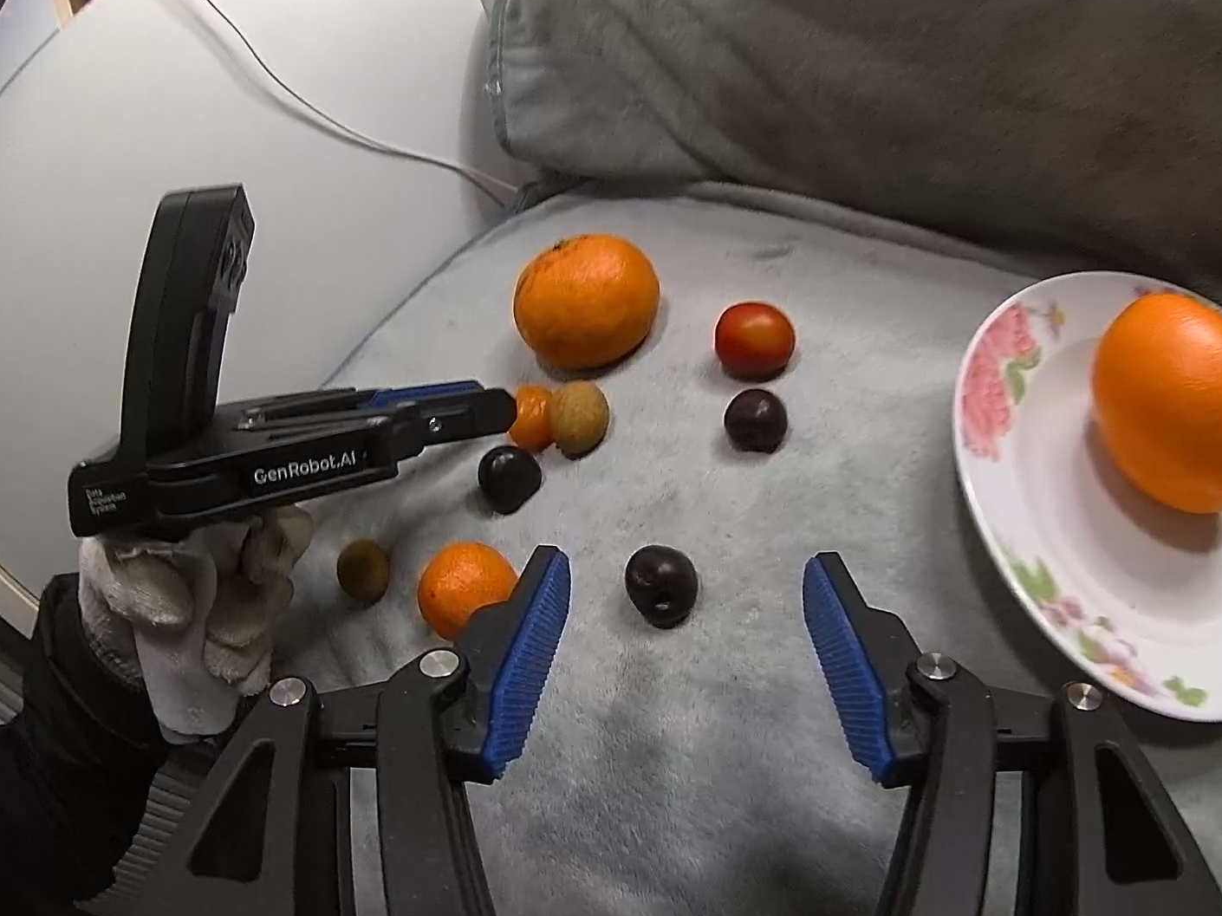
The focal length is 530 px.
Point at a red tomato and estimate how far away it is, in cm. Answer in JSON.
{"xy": [752, 330], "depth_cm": 21.1}
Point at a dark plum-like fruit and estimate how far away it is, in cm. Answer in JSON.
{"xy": [660, 576], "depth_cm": 15.5}
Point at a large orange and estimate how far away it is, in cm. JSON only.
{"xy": [588, 295], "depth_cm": 22.8}
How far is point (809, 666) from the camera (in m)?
0.14
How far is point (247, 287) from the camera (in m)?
0.28
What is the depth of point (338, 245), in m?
0.32
